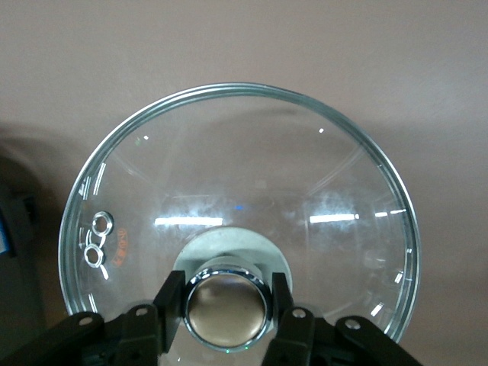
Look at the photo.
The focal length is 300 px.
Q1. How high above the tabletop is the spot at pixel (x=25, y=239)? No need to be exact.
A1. It's 5 cm up.

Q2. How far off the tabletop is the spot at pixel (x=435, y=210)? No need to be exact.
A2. Its height is 0 cm.

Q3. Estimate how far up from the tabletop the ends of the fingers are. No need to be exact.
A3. The tips are 20 cm up.

